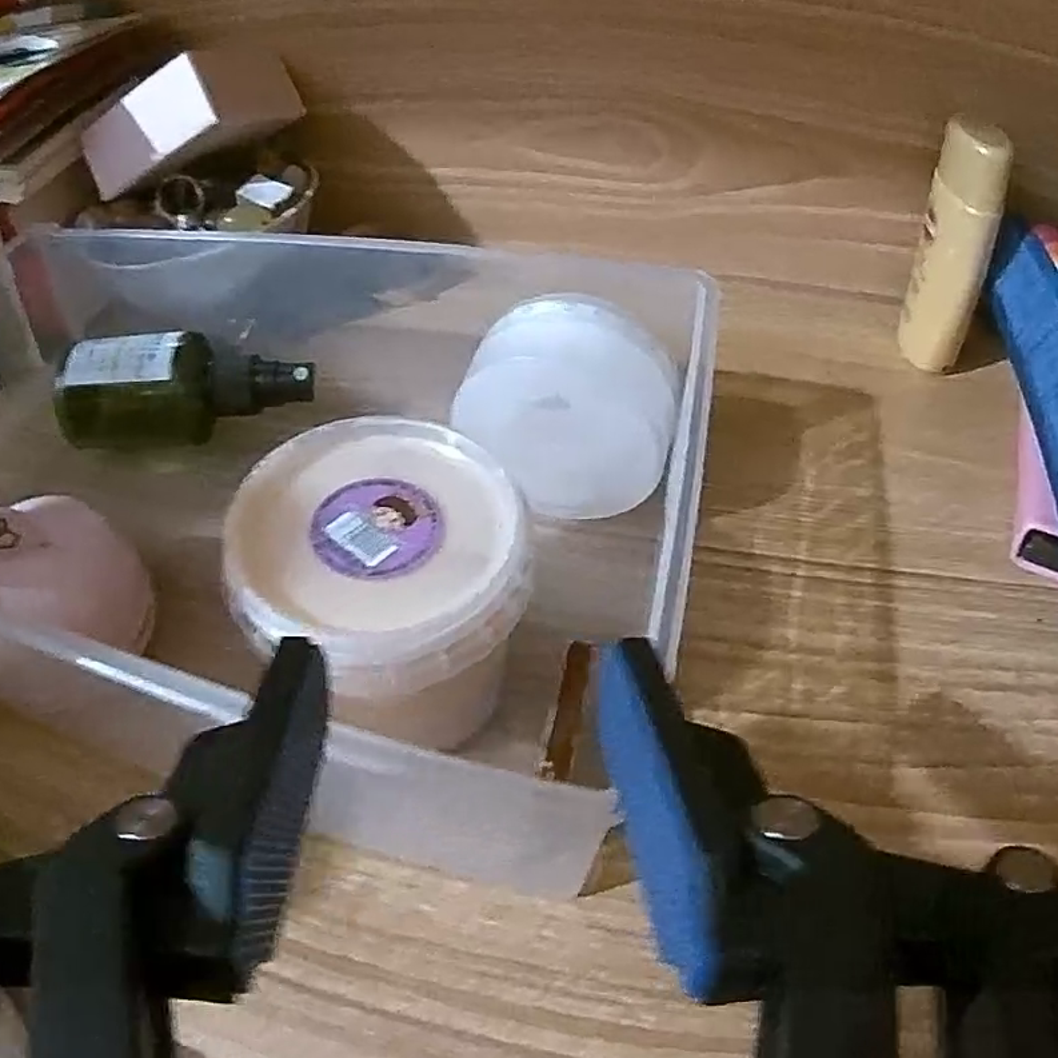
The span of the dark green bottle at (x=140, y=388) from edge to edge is 1.5 inches.
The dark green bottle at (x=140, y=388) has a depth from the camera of 10.5 inches.
